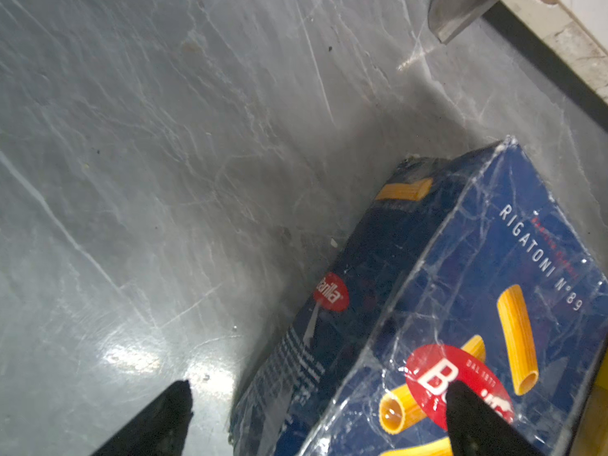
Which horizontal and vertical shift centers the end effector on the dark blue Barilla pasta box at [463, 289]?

6.7 cm to the right and 1.2 cm up

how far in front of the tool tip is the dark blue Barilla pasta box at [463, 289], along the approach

4.1 cm

